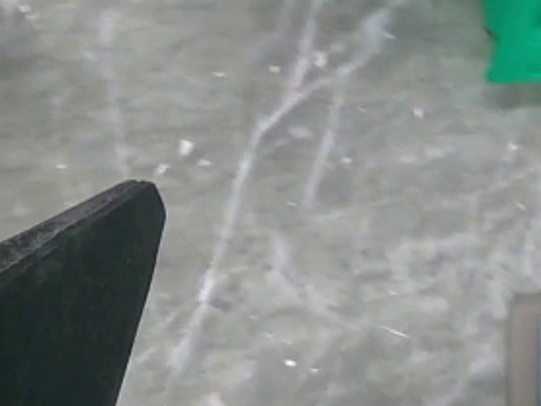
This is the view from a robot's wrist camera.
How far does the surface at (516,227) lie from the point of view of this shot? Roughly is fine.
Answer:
About 34 centimetres
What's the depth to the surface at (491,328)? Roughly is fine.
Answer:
About 35 centimetres
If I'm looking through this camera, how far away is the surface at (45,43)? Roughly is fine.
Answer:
About 32 centimetres
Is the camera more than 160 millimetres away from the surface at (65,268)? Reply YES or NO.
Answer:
NO
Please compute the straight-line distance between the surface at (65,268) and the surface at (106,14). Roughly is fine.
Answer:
About 22 centimetres
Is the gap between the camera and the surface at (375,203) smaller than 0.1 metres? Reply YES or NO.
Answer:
NO
